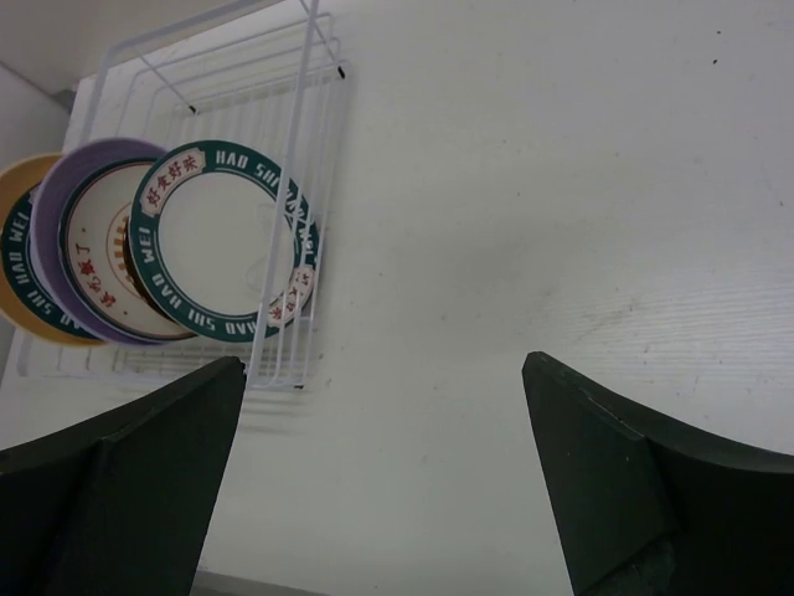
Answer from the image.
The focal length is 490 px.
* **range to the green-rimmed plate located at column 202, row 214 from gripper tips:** 33.9 cm
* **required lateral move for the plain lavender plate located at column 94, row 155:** left
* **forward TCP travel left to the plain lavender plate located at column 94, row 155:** 29.7 cm
